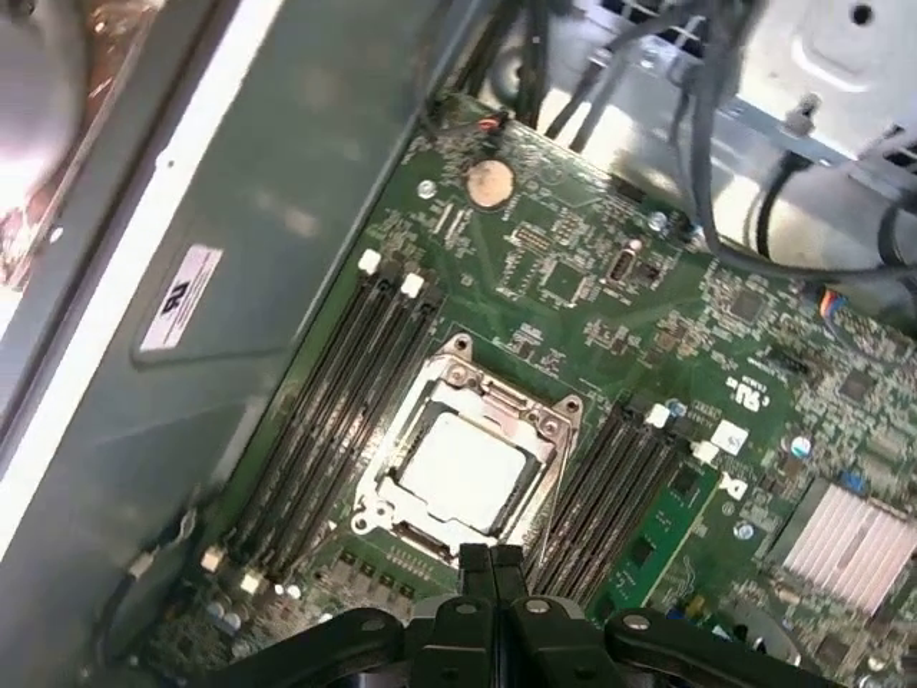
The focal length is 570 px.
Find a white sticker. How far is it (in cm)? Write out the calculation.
Location: (202, 258)
Opposite edges: (157, 348), (207, 247)
Size in pixels = √((207 - 157)² + (348 - 247)²) = 113 px
Real size ≈ 3.0 cm
Depth = focal length × real size / size in pixels = 570 × 3.0 / 113 = 15.1 cm
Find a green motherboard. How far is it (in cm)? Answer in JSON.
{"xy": [689, 380], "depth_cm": 24.7}
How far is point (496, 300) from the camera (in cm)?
25.0
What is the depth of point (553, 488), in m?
0.251
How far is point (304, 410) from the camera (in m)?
0.256
